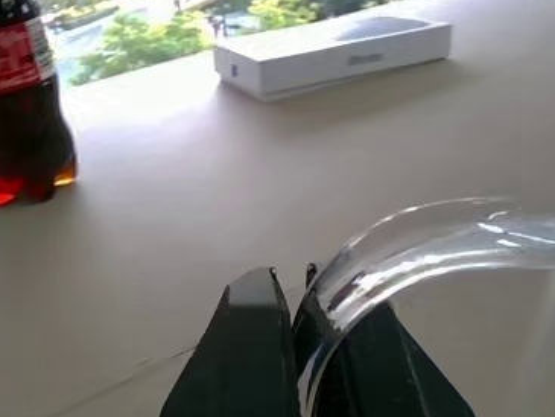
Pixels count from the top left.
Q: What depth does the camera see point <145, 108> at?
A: 46.4 centimeters.
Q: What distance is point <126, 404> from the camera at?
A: 18.4 centimeters.
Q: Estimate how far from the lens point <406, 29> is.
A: 49.8 centimeters.
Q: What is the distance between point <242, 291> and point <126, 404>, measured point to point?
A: 12.0 centimeters.
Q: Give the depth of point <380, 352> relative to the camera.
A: 7.1 centimeters.
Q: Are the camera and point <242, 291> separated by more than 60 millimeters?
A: Yes.
